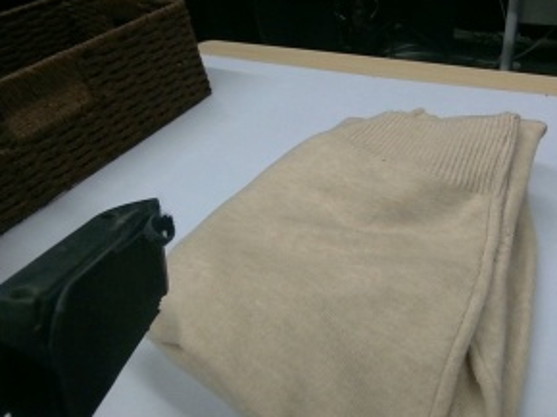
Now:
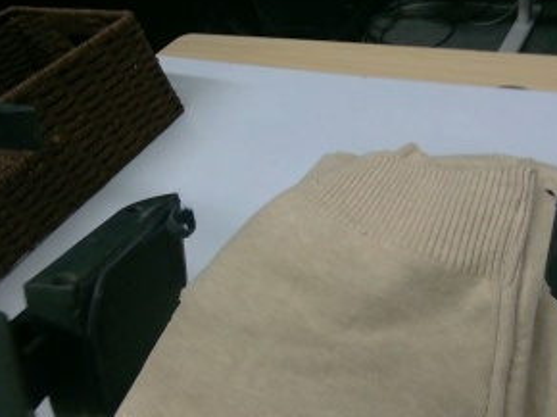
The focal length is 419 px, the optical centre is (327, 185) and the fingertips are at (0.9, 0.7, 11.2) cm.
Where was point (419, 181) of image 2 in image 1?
[427, 129]
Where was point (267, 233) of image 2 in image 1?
[303, 159]
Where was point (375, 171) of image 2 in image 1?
[391, 123]
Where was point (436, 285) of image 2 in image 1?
[440, 197]
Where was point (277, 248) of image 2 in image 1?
[312, 169]
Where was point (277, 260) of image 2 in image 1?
[311, 176]
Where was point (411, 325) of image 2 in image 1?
[420, 225]
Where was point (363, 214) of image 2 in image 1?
[383, 148]
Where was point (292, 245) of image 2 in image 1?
[325, 166]
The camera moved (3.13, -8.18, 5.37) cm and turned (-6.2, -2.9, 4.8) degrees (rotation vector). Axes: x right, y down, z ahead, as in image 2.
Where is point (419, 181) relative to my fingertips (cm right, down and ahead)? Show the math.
Same point in image 1: (427, 129)
Lens distortion: small
Corrected for the turn = (427, 129) rotated by (6.2, 2.9, -4.8) degrees = (445, 71)
Parallax in y = 71 − 181 = -110 px
Pixels from centre = 71 − 185 = -114 px
Depth = (focal length × move down − pixels from centre × move ahead) ÷ parallax = (419 × (-8.18) − (-114) × 5.37) ÷ (-110) = (-3427.42 − (-612.18)) ÷ (-110) = -2815.24 ÷ (-110) = 25.6 cm
Right of the camera = (x − centre x) × depth ÷ focal length = (419 − 327) × 25.6 ÷ 419 = 5.6 cm
Down from the camera = (y − centre y) × depth ÷ focal length = (181 − 185) × 25.6 ÷ 419 = -0.2 cm
From the fingertips = (right, down, depth) − fingertips = (5.6, -0.2, 25.6) − (0.9, 0.7, 11.2) = (4.7, -0.9, 14.4) cm
Would closing now pinch that exact spot? no
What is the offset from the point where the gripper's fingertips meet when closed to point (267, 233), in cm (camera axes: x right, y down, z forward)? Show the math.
Same point in image 1: (303, 159)
Lens distortion: small
Corrected for the turn = (303, 159) rotated by (6.2, 2.9, -4.8) degrees = (320, 114)
Parallax in y = 114 − 233 = -119 px
Pixels from centre = 114 − 185 = -71 px
Depth = (focal length × move down − pixels from centre × move ahead) ÷ parallax = (419 × (-8.18) − (-71) × 5.37) ÷ (-119) = (-3427.42 − (-381.27)) ÷ (-119) = -3046.15 ÷ (-119) = 25.6 cm
Right of the camera = (x − centre x) × depth ÷ focal length = (267 − 327) × 25.6 ÷ 419 = -3.7 cm
Down from the camera = (y − centre y) × depth ÷ focal length = (233 − 185) × 25.6 ÷ 419 = 2.9 cm
From the fingertips = (right, down, depth) − fingertips = (-3.7, 2.9, 25.6) − (0.9, 0.7, 11.2) = (-4.6, 2.2, 14.4) cm
Would closing now pinch that exact spot? no
